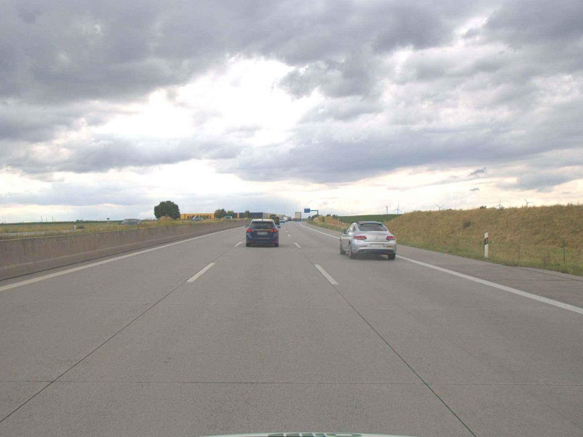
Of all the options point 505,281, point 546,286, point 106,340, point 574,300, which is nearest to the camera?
point 106,340

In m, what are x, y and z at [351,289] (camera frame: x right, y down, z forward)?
(1.32, 1.48, 12.90)

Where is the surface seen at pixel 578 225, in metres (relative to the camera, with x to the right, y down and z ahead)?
(28.19, 0.65, 58.11)

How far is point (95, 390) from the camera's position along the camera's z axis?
5.22 m

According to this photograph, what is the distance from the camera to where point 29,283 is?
13.6 metres

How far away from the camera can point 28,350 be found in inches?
263

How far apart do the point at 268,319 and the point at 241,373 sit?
311 cm

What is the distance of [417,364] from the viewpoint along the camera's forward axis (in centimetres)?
630

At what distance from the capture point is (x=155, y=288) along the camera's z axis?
12.8 metres

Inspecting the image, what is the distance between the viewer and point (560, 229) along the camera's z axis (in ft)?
194

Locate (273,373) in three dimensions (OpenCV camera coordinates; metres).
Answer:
(-0.18, 1.47, 5.86)

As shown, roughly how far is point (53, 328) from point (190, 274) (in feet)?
26.1

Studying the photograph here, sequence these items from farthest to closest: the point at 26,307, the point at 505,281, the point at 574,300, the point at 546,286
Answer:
1. the point at 505,281
2. the point at 546,286
3. the point at 574,300
4. the point at 26,307

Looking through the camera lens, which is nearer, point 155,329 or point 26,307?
point 155,329

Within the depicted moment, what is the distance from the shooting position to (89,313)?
9.37m

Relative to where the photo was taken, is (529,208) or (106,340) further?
(529,208)

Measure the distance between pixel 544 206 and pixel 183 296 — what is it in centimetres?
7018

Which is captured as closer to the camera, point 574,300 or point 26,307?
point 26,307

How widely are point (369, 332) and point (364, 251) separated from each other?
1318 centimetres

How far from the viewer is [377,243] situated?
825 inches

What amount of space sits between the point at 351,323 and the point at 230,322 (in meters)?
1.78

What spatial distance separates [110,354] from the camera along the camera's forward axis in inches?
261

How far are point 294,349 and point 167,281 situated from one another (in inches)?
307
